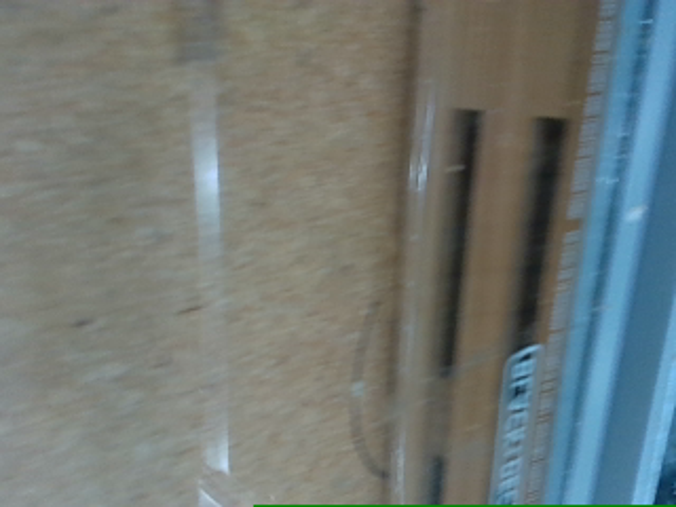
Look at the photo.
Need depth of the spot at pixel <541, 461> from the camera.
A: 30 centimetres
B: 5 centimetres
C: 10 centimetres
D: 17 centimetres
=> D
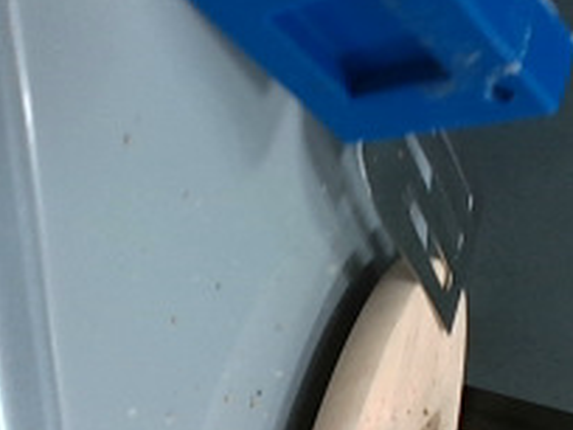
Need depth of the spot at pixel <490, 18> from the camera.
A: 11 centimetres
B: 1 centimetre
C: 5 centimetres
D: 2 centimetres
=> A
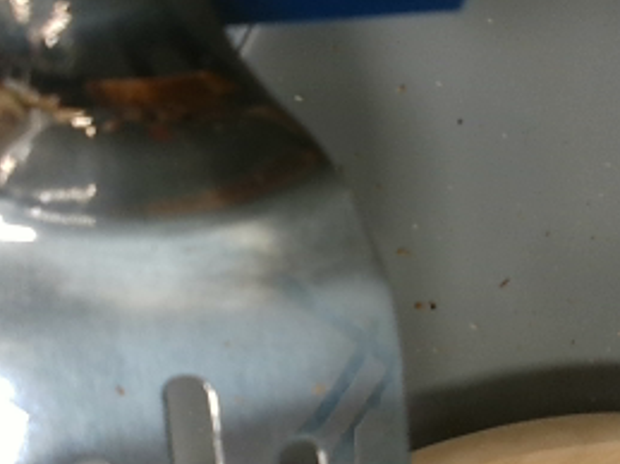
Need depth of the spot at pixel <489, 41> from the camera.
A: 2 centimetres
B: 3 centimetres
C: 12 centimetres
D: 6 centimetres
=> C
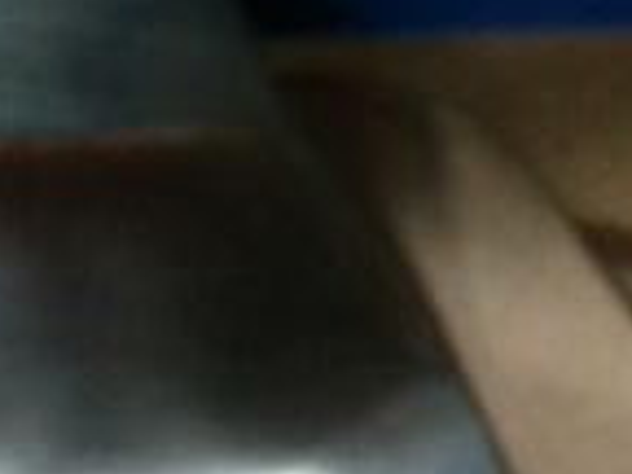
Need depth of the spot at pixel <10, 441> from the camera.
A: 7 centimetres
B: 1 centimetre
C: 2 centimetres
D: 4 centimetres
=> A
